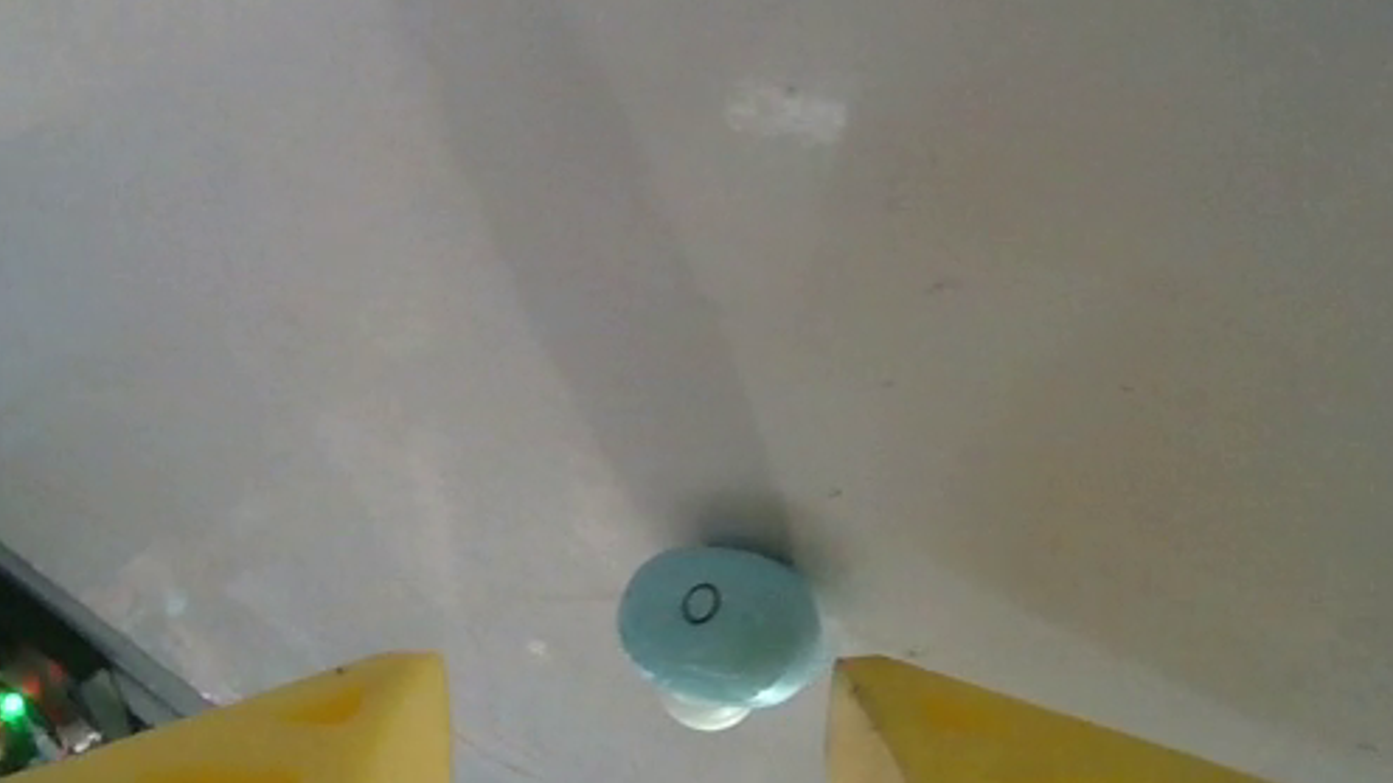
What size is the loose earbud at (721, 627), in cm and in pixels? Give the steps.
Actual span ≈ 1.9 cm
Edge pixels: (636, 665), (813, 587)
Apparent span = √((813 − 636)² + (665 − 587)²) = 193 px
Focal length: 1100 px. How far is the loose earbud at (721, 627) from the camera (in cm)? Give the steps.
Depth = focal length × actual span ÷ apparent span = 1100 × 1.9 ÷ 193 = 10.8 cm
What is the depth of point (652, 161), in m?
0.09
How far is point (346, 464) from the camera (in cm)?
15.8
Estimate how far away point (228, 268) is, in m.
0.15
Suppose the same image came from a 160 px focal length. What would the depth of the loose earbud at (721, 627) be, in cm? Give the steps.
Depth = focal length × actual span ÷ apparent span = 160 × 1.9 ÷ 193 = 1.6 cm
